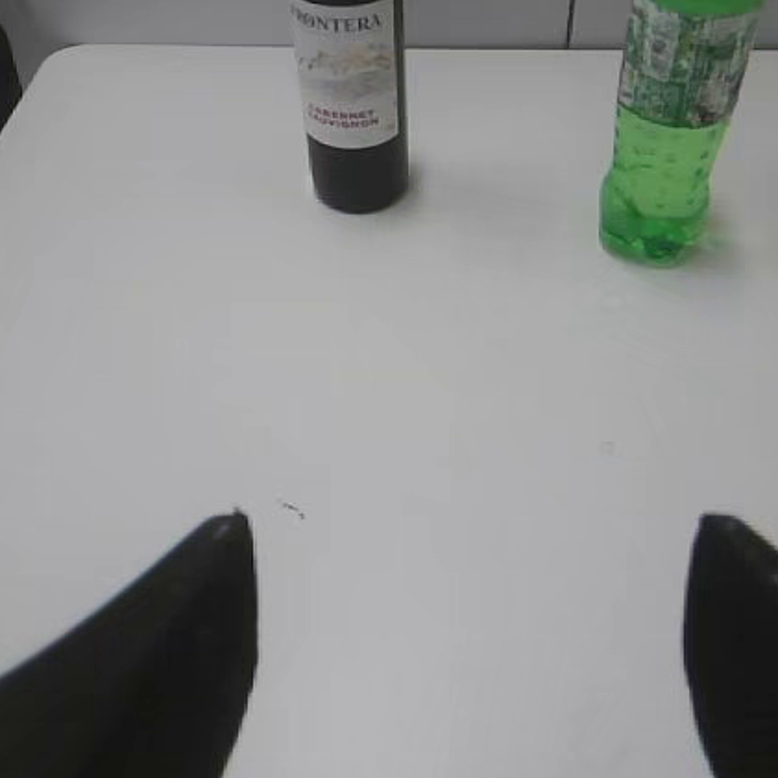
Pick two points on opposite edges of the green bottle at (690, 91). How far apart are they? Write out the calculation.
Real size: about 5.6 cm
Edge pixels: (620, 80), (735, 98)
Apparent size = sqrt((735 - 620)^2 + (98 - 80)^2) = 116 px
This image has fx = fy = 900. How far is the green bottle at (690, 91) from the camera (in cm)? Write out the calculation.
Distance from the camera = focal length * real size / apparent size = 900 * 5.6 / 116 = 43.4 cm
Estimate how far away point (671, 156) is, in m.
0.465
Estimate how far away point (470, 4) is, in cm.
66.5
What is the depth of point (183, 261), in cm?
51.4
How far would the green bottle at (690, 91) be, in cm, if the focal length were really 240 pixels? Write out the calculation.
Distance from the camera = focal length * real size / apparent size = 240 * 5.6 / 116 = 11.6 cm
